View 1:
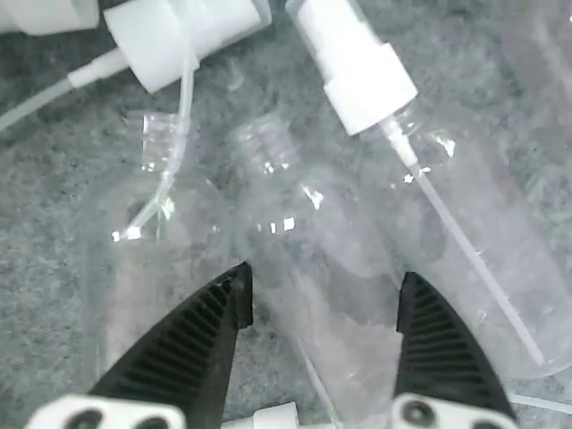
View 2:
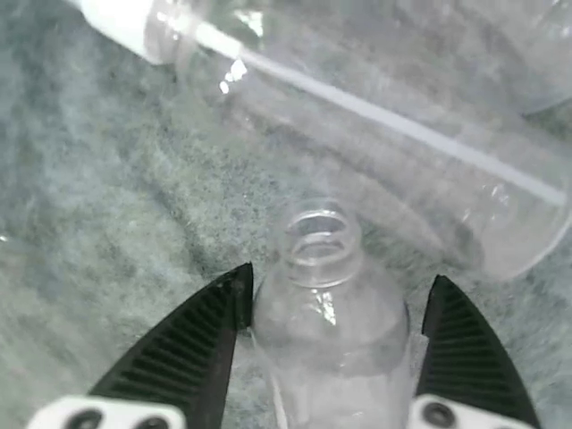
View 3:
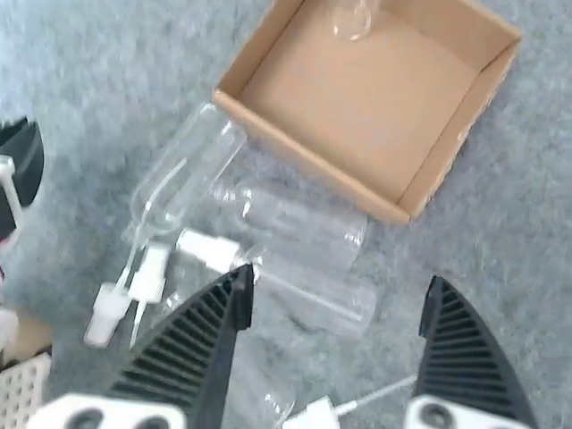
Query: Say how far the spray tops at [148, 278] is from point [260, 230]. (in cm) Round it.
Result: About 9 cm.
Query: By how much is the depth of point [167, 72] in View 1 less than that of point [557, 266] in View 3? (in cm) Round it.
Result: 20 cm.
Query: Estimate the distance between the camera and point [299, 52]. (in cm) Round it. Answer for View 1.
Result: About 13 cm.
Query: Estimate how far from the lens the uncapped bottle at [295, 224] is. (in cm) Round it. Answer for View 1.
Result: About 14 cm.
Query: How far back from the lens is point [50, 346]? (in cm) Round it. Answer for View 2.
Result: About 15 cm.
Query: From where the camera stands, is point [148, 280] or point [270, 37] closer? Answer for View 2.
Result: Point [270, 37].
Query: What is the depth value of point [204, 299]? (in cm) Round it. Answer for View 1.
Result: About 11 cm.
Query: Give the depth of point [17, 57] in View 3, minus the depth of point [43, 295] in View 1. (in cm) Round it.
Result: 19 cm.
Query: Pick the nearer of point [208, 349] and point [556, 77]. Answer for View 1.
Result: Point [208, 349].
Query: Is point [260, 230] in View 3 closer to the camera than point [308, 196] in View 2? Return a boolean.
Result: False
